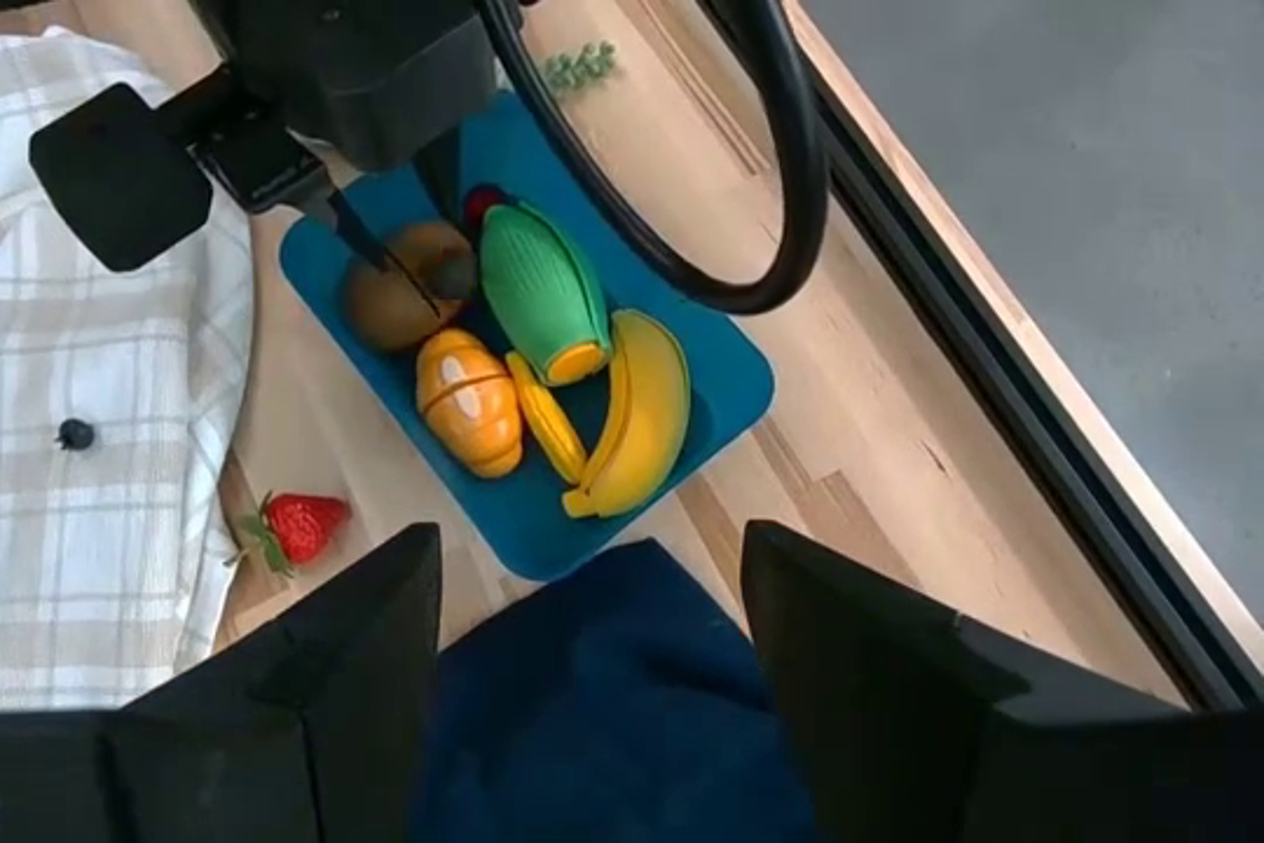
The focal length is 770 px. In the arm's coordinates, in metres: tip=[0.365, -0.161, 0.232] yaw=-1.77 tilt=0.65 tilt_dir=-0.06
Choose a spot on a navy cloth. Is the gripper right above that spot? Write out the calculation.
Navy cloth: at (586, 680)
Spot straight below the gripper: (610, 613)
Error right in the image ~ -0.010 m
Error up in the image ~ -0.026 m
Image right, in the arm's axes = (cos(yaw), sin(yaw)) = (cos(-1.77), sin(-1.77)) = (-0.198, -0.980)
Image up, in the arm's axes = (-sin(yaw), cos(yaw)) = (0.980, -0.198)
Move = error right * image right + error up * image up = -0.010 * (-0.198, -0.980) + (-0.026) * (0.980, -0.198) = (-0.024, 0.015) m
Target = tip + move = (0.365, -0.161) + (-0.024, 0.015) = (0.341, -0.146) m
Distance to move = sqrt((-0.024)**2 + 0.015**2) = 0.028 m
Lined up (within 0.02 m)? 0.028 >= 0.02, so no
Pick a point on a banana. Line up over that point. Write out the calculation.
Banana: at (633, 422)
Spot straight below the gripper: (610, 613)
Error right in the image ~ 0.012 m
Error up in the image ~ 0.078 m
Image right, in the arm's axes = (cos(yaw), sin(yaw)) = (cos(-1.77), sin(-1.77)) = (-0.198, -0.980)
Image up, in the arm's axes = (-sin(yaw), cos(yaw)) = (0.980, -0.198)
Move = error right * image right + error up * image up = 0.012 * (-0.198, -0.980) + 0.078 * (0.980, -0.198) = (0.074, -0.027) m
Target = tip + move = (0.365, -0.161) + (0.074, -0.027) = (0.439, -0.188) m
Distance to move = sqrt(0.074**2 + (-0.027)**2) = 0.079 m
Lined up already (within 0.02 m)? 0.079 >= 0.02, so no
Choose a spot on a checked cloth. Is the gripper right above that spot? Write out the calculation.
Checked cloth: at (1, 399)
Spot straight below the gripper: (610, 613)
Error right in the image ~ -0.286 m
Error up in the image ~ 0.098 m
Image right, in the arm's axes = (cos(yaw), sin(yaw)) = (cos(-1.77), sin(-1.77)) = (-0.198, -0.980)
Image up, in the arm's axes = (-sin(yaw), cos(yaw)) = (0.980, -0.198)
Move = error right * image right + error up * image up = -0.286 * (-0.198, -0.980) + 0.098 * (0.980, -0.198) = (0.153, 0.261) m
Target = tip + move = (0.365, -0.161) + (0.153, 0.261) = (0.518, 0.100) m
Distance to move = sqrt(0.153**2 + 0.261**2) = 0.303 m
Lined up (within 0.02 m)? 0.303 >= 0.02, so no
